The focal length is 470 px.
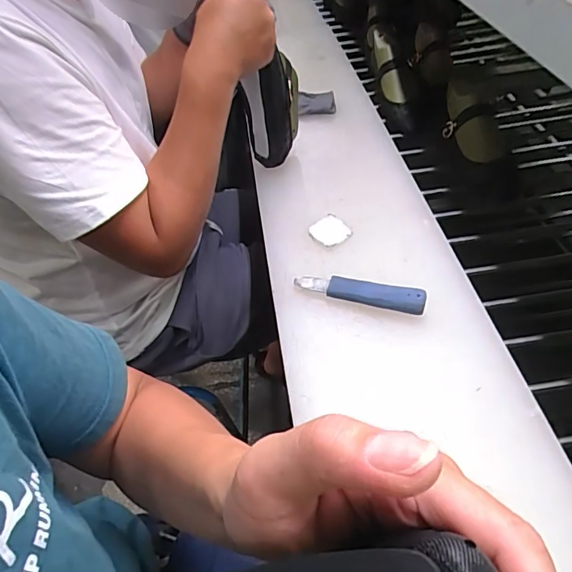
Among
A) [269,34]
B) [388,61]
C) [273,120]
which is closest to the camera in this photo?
[269,34]

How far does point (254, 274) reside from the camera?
824mm

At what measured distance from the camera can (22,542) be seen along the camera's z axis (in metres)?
0.238

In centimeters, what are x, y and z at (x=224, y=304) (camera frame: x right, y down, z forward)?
(-10.4, 3.1, 79.1)

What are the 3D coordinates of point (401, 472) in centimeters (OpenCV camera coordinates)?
(3.3, 5.3, 13.4)

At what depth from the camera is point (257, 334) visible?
835 millimetres

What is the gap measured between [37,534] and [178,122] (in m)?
0.418

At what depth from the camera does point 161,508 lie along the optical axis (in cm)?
32.7

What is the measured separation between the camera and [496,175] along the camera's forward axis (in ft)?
2.515

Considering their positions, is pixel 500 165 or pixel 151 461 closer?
pixel 151 461

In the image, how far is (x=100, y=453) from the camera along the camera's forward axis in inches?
14.27

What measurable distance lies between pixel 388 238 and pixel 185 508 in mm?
457

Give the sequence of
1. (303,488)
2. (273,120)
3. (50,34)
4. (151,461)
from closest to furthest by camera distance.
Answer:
(303,488)
(151,461)
(50,34)
(273,120)

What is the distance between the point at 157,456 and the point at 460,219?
64.2 cm

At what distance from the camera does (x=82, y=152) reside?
458mm

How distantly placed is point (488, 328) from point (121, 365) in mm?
382

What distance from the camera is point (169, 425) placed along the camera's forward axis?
33.8 centimetres

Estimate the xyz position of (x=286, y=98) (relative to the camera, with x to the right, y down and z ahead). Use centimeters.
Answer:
(0.1, -27.0, 67.9)

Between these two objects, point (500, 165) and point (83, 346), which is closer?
point (83, 346)

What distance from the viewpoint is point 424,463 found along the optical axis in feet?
0.438

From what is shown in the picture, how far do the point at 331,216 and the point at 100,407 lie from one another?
1.420ft

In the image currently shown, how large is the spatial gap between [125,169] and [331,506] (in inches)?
16.41

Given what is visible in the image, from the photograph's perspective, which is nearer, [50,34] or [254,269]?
[50,34]
